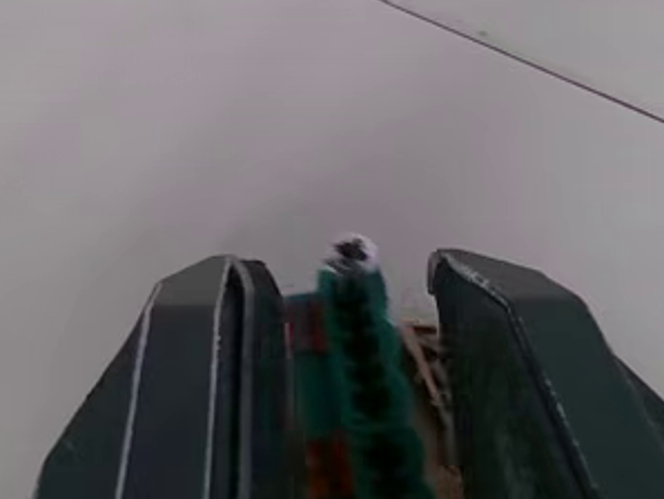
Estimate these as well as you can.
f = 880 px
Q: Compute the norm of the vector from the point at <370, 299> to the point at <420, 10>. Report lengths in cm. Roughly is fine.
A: 9 centimetres.
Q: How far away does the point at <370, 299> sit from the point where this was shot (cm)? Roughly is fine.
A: 11 centimetres.
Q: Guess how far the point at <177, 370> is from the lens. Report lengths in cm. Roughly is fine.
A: 7 centimetres.
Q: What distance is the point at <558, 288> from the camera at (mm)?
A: 82 millimetres.
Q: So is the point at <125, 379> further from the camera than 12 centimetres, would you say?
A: No.
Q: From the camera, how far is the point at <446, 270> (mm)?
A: 95 millimetres.
